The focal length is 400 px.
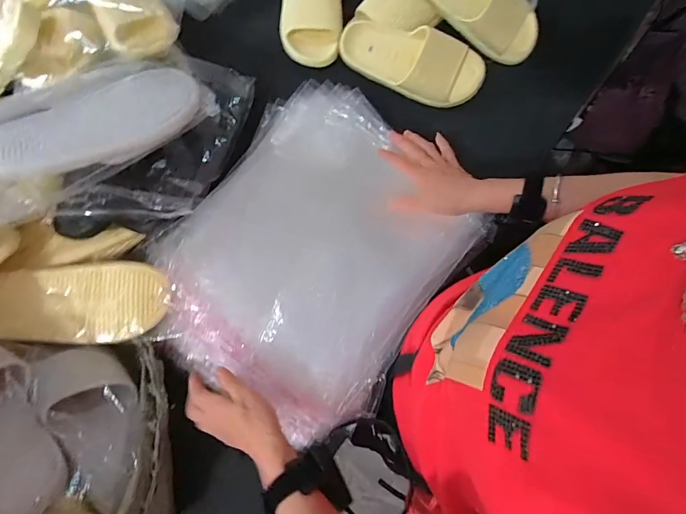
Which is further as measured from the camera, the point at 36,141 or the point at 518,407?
the point at 36,141

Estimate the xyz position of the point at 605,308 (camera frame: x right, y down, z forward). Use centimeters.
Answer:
(14.0, 2.7, 21.2)

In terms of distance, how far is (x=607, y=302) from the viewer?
0.699 ft

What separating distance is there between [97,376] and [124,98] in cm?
36.4

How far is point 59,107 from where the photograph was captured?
510mm

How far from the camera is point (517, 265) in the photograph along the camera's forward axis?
26.8cm

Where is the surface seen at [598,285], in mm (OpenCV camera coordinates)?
(144, 16, 223)

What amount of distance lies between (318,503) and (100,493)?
0.845 feet

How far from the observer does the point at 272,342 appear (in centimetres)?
52.9

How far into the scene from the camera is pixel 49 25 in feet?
1.88

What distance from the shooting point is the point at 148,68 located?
0.54 m

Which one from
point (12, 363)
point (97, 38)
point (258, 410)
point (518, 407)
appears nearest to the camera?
point (518, 407)

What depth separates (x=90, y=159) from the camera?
495 millimetres

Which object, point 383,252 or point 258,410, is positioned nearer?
point 258,410

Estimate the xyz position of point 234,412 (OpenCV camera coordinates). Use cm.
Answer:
(-11.7, 16.7, 42.6)

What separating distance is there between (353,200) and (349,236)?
0.05m

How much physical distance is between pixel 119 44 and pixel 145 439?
55.6 centimetres

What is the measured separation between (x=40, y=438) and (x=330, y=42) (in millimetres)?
711

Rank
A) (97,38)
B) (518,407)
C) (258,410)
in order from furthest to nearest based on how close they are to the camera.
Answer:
(97,38) > (258,410) > (518,407)

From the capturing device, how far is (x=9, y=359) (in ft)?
1.59

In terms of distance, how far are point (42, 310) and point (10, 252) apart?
84 millimetres

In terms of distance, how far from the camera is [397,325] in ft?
1.80

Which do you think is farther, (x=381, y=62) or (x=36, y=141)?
(x=381, y=62)
